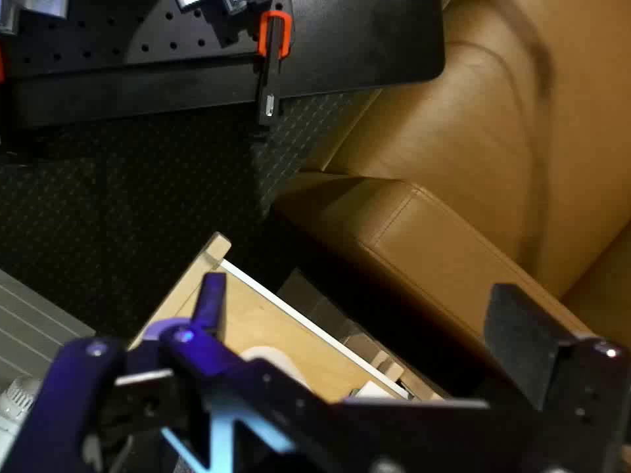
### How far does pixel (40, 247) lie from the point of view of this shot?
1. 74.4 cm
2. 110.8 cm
2.

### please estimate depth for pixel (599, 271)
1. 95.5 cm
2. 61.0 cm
1.

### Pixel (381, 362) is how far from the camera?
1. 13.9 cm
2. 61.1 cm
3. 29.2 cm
2.

